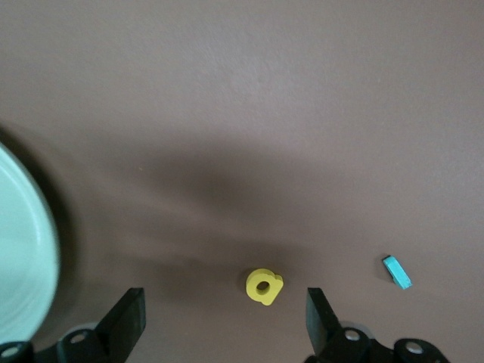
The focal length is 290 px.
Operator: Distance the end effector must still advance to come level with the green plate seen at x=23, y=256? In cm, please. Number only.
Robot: 4.1
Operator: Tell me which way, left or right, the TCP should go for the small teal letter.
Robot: right
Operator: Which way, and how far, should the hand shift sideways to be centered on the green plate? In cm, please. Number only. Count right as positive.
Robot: -14.6
